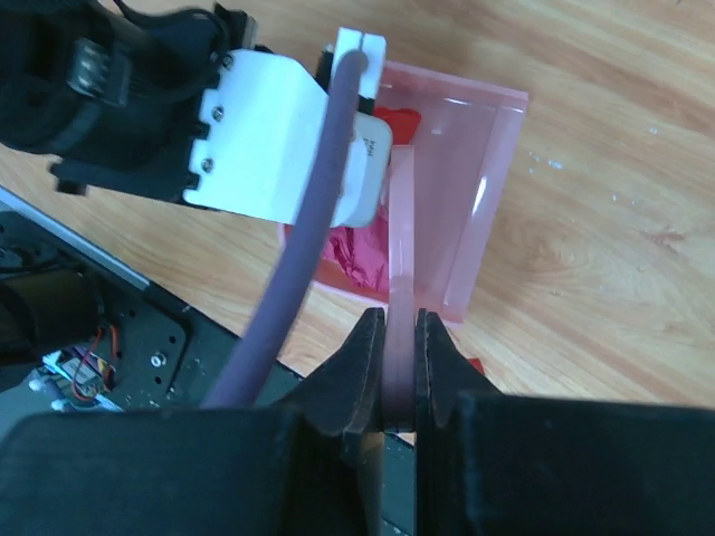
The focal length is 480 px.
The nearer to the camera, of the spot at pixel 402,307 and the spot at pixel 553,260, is the spot at pixel 402,307.
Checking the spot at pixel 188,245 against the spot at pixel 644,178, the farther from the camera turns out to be the spot at pixel 188,245.
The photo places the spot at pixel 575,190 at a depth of 26.4cm.
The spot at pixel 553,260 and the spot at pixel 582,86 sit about 9.9cm from each other.
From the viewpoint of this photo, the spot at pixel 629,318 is 26.7cm away.
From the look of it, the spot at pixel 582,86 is 25.3cm from the camera.
